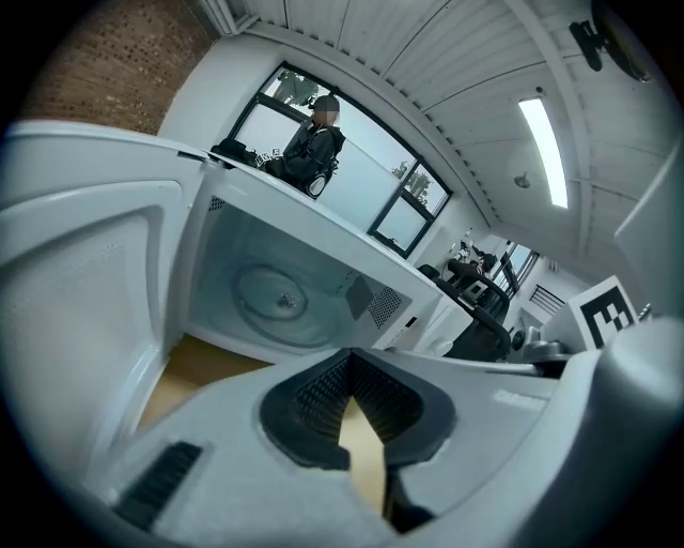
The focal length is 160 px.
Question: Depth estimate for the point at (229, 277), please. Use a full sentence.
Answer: In this image, the depth of the point at (229, 277) is roughly 0.279 m.

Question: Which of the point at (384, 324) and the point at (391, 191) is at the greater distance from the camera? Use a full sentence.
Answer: Of the point at (384, 324) and the point at (391, 191), the one with the larger depth is the point at (391, 191).

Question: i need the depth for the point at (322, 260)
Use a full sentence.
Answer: Seen from the camera, the point at (322, 260) lies at a depth of 0.428 m.

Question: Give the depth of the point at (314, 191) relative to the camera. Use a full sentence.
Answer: From the lens, the point at (314, 191) is about 1.072 m away.

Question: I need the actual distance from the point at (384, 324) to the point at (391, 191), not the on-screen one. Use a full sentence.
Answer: Going straight from the point at (384, 324) to the point at (391, 191) covers 2.694 m.

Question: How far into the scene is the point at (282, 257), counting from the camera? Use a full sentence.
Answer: The distance from the camera to the point at (282, 257) is 0.410 m.

